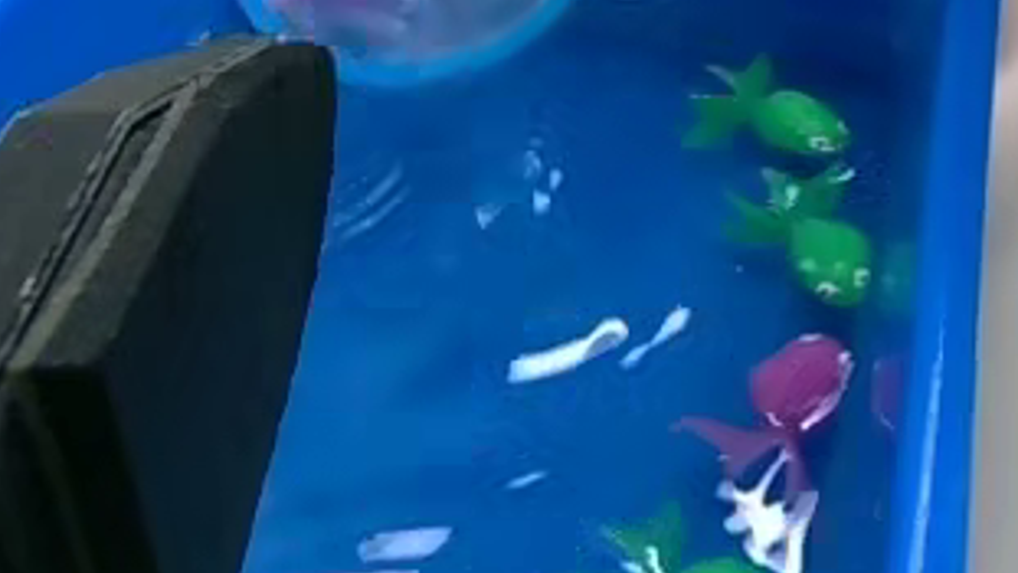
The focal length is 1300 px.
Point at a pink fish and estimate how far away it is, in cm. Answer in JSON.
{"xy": [793, 388], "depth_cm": 23.8}
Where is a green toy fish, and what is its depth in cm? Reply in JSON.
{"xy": [829, 257], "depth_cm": 25.7}
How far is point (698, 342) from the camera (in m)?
0.25
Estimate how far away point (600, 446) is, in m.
0.23
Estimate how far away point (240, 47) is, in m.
0.08
